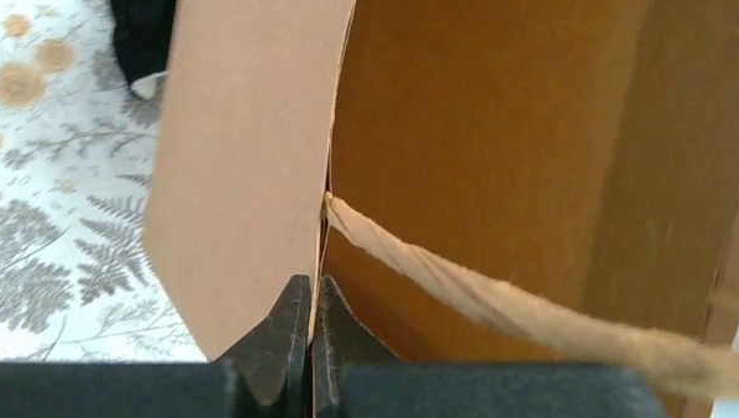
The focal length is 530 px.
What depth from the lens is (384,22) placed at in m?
0.25

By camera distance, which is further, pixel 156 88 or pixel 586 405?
pixel 156 88

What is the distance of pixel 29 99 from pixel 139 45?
102mm

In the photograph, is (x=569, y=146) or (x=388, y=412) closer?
(x=388, y=412)

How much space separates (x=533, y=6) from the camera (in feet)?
0.69

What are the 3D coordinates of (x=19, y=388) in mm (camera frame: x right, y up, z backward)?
(-22, -11, -31)

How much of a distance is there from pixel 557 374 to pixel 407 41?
0.735ft

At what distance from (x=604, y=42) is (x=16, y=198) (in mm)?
421

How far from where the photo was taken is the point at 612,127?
0.20 meters

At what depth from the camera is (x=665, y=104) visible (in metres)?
0.19

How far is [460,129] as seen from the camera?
0.769 ft

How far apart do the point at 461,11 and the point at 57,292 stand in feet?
1.20

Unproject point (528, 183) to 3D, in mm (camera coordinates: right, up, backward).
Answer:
(63, 10, -220)

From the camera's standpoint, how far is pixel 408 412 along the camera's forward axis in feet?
0.11

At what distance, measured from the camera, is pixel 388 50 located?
0.811 feet

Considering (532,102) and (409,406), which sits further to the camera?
(532,102)

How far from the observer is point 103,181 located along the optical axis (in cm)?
43.1

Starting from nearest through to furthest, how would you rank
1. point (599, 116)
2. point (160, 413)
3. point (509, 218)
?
point (160, 413) < point (599, 116) < point (509, 218)

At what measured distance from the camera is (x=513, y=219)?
0.733 feet

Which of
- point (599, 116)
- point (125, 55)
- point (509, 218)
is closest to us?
point (599, 116)

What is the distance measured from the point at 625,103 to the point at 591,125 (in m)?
0.01

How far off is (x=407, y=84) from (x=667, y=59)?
0.10m

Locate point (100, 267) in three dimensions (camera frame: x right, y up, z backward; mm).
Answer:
(-221, -48, -417)
